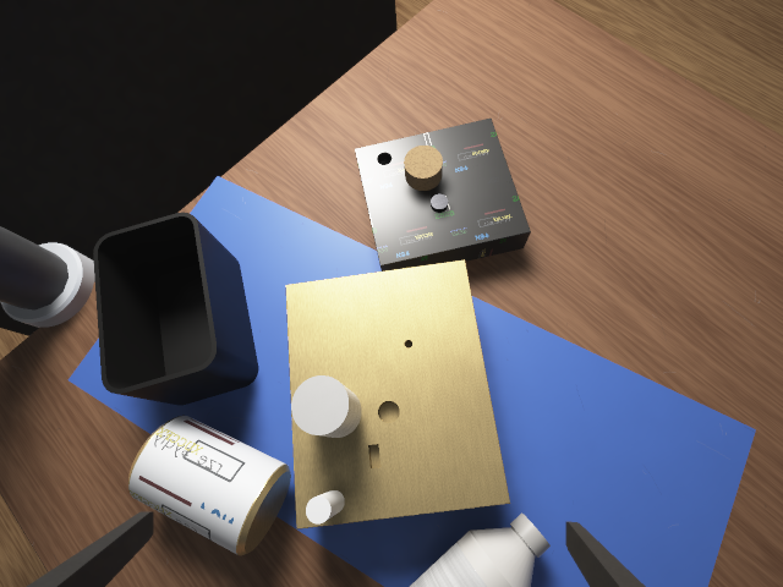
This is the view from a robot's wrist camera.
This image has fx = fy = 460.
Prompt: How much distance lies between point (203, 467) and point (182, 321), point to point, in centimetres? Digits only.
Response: 17

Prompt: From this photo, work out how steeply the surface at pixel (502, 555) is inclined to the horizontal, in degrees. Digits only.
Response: 39

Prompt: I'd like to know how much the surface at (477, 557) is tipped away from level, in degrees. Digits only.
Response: 38

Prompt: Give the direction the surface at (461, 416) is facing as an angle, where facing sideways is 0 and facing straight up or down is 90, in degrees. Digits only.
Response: 90

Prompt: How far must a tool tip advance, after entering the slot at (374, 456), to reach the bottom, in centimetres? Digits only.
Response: 1

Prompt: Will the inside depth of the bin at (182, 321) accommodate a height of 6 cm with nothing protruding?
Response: Yes.

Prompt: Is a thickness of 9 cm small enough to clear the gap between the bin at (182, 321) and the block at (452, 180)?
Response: Yes.

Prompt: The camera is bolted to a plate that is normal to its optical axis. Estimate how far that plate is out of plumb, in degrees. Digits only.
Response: 71

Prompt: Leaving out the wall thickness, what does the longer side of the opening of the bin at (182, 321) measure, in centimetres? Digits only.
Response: 14

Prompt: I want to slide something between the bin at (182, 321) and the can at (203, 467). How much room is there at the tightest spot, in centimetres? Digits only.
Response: 2

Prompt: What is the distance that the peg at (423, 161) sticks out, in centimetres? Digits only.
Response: 2

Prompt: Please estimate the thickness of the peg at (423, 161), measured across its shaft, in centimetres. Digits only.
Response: 4

